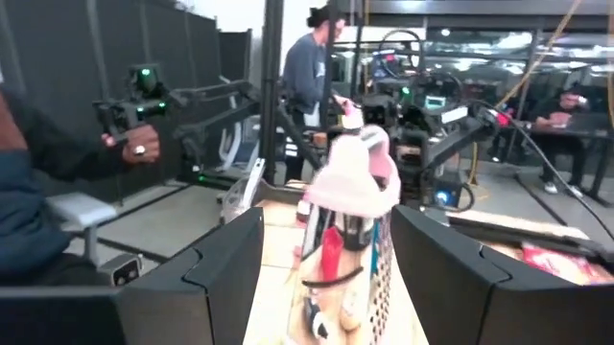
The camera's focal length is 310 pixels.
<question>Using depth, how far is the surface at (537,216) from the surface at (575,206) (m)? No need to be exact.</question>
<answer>~0.73 m</answer>
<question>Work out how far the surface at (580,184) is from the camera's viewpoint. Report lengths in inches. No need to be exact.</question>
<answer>Close to 147 in.</answer>
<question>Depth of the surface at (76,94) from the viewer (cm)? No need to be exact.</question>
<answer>Depth: 221 cm.</answer>
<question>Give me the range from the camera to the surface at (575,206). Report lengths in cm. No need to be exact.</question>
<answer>Approximately 327 cm.</answer>
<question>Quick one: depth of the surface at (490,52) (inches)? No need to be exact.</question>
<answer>161 in, roughly.</answer>
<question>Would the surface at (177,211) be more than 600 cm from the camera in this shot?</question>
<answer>Nope</answer>
